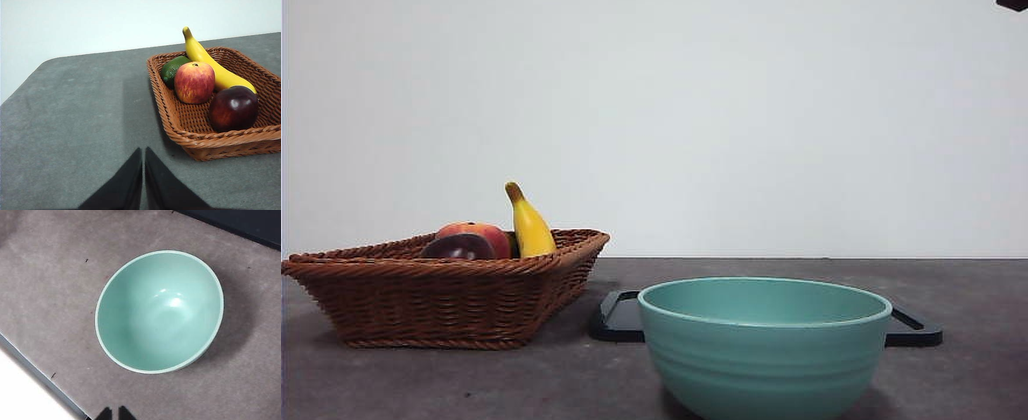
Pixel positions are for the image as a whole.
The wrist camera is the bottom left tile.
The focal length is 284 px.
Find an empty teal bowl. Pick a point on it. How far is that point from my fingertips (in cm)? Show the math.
Where the fingertips would meet: at (115, 416), depth ≈ 12.3 cm
Empty teal bowl: at (159, 311), depth ≈ 31.2 cm
Ahead = object depth − fingertip depth = 31.2 − 12.3 = 18.9 cm
Right of the fingertips ≈ 4.9 cm
Down from the fingertips ≈ -7.0 cm
Distance = √(ahead² + right² + down²) = √(18.9² + 4.9² + (-7.0)²) = 20.7 cm
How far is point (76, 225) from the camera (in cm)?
40.0
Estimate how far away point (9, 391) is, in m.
0.36
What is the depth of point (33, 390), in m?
0.35
